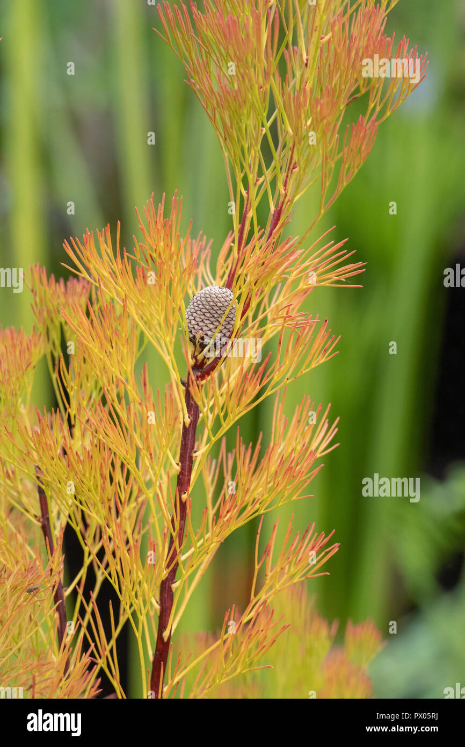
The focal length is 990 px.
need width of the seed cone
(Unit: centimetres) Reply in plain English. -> Close to 1.5 centimeters.
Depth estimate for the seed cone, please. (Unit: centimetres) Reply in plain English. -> The depth is 29.4 centimeters.
